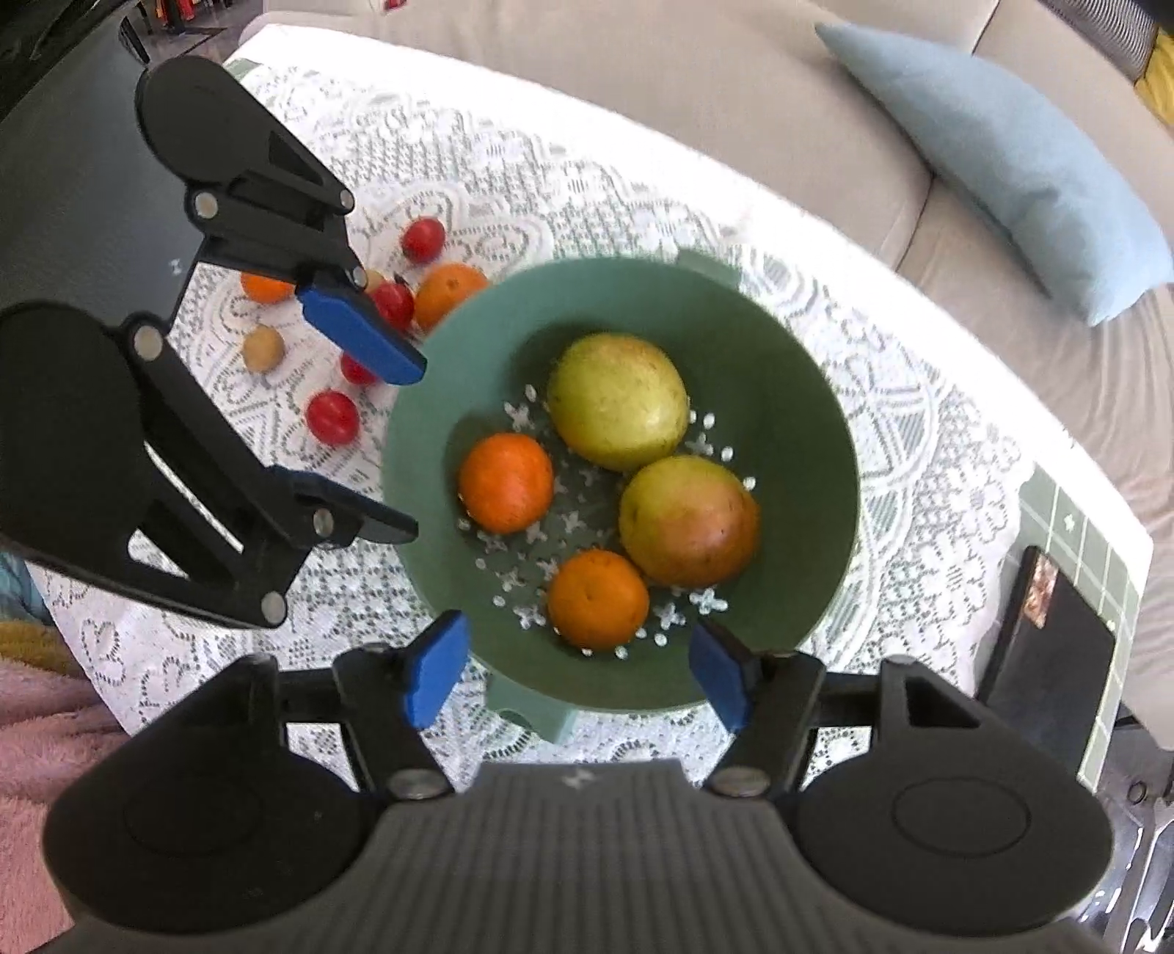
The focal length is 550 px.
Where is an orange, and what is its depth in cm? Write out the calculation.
Location: (507, 475)
Opposite edges: (505, 433), (505, 533)
Apparent size = 533 - 433 = 100 px
True size ~ 4.6 cm
Depth = focal length * true size / apparent size = 550 * 4.6 / 100 = 25.3 cm
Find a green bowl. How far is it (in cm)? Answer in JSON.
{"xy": [776, 422], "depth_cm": 25.3}
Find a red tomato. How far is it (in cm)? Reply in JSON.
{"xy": [332, 415], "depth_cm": 26.6}
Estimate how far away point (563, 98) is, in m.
0.404
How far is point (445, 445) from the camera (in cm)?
25.1
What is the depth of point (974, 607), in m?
0.284
